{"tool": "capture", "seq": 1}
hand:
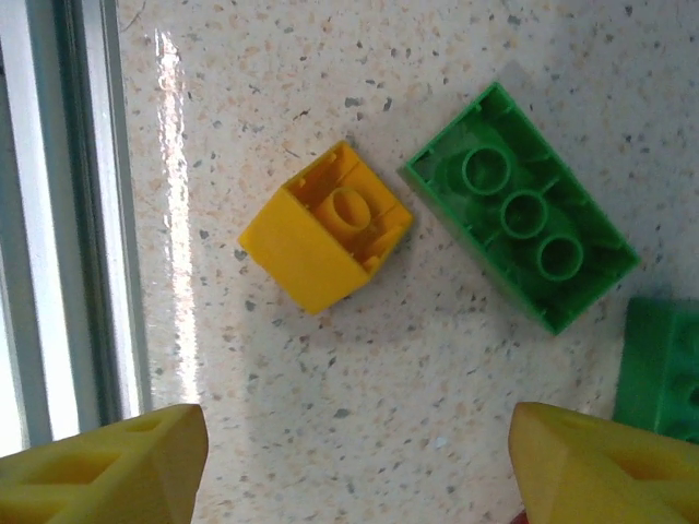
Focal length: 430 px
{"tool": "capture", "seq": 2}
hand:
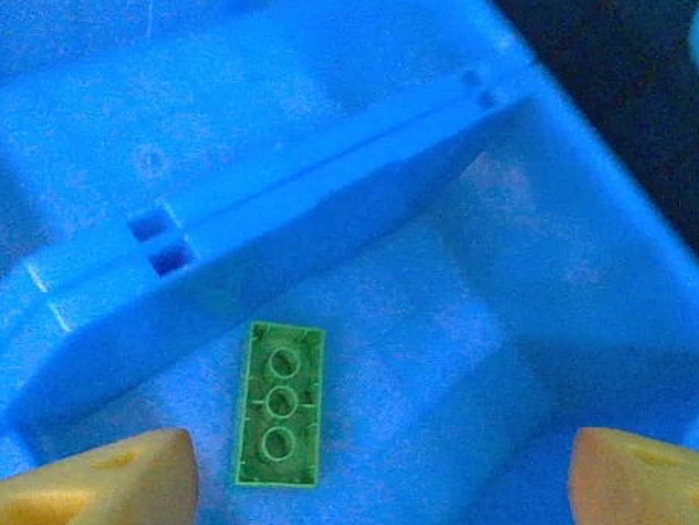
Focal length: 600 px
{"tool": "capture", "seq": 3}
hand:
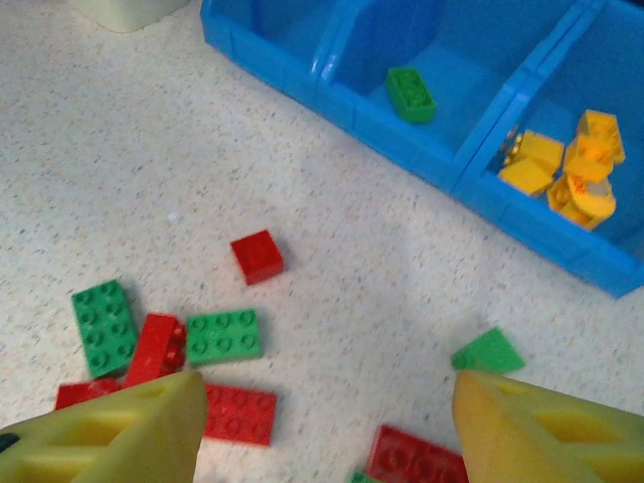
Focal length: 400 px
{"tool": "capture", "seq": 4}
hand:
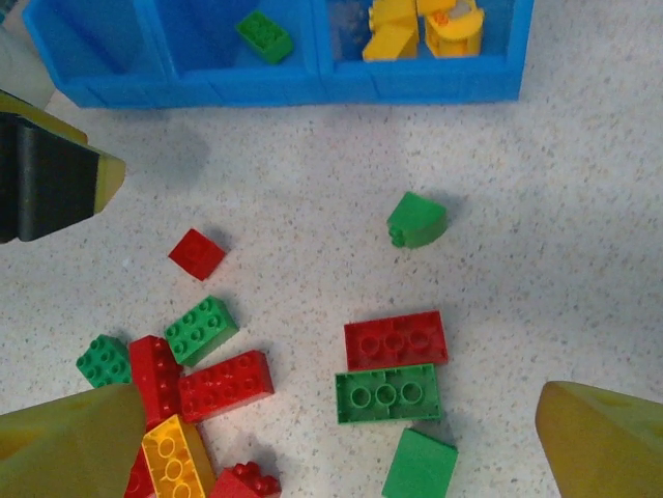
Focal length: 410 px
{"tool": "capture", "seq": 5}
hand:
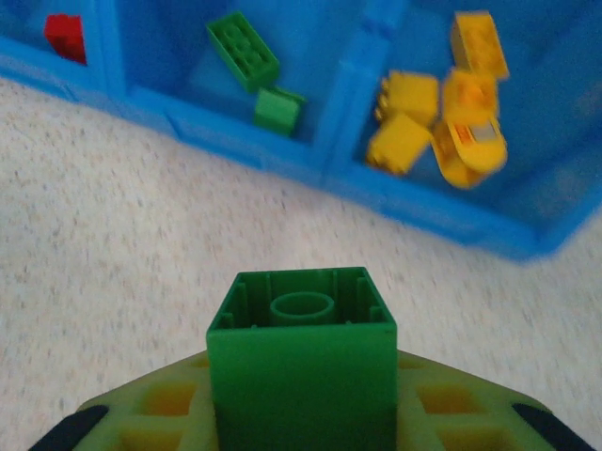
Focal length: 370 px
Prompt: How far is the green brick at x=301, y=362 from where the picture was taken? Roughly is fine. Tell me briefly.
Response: Approximately 6 centimetres.

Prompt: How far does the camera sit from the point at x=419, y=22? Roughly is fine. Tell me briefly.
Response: I'd say 34 centimetres.

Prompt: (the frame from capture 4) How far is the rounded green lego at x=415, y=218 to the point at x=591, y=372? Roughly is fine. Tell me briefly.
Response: The distance is about 14 centimetres.

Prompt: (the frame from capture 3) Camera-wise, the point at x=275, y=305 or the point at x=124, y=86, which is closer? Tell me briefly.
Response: The point at x=275, y=305 is the nearer one.

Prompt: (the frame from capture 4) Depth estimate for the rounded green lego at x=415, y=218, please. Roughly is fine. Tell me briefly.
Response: I'd estimate 28 centimetres.

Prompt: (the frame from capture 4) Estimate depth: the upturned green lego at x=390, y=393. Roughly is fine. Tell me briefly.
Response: That's 26 centimetres.

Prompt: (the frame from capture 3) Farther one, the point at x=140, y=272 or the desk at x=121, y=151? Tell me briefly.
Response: The desk at x=121, y=151 is deeper.

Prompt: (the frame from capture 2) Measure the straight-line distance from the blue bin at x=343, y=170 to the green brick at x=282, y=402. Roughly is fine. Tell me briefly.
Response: Close to 11 centimetres.

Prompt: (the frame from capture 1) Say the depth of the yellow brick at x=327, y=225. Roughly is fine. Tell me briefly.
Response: Its depth is about 11 centimetres.

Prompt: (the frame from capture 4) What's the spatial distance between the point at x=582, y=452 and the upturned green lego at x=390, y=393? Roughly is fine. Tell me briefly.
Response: roughly 19 centimetres

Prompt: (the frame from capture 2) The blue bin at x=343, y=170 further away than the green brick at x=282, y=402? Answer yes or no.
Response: no

